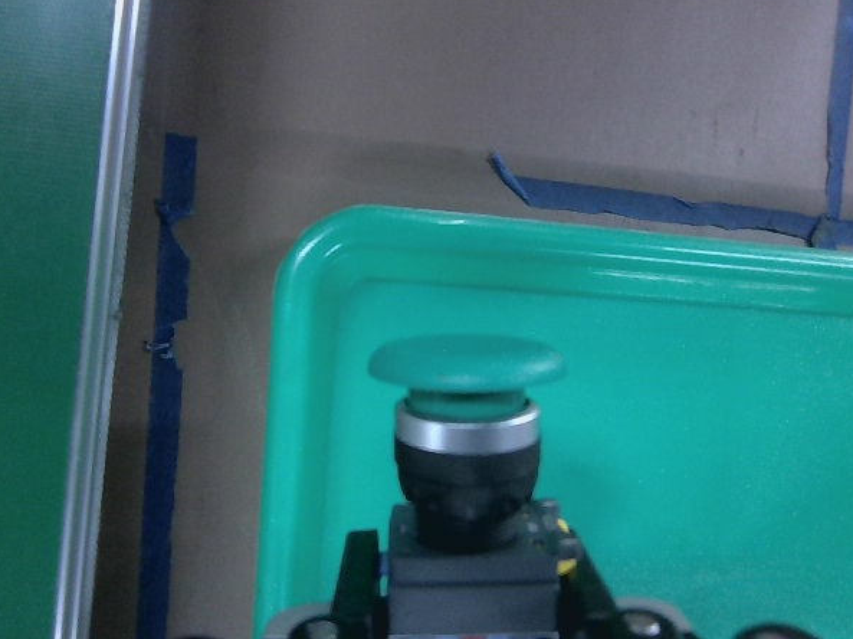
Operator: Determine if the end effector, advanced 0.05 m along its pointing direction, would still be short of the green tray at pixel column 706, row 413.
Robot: yes
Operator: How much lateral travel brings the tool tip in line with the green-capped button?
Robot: left 0.003 m
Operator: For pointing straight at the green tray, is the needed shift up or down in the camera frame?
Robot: up
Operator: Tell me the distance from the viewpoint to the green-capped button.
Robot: 0.128 m
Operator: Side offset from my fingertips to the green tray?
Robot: right 0.099 m
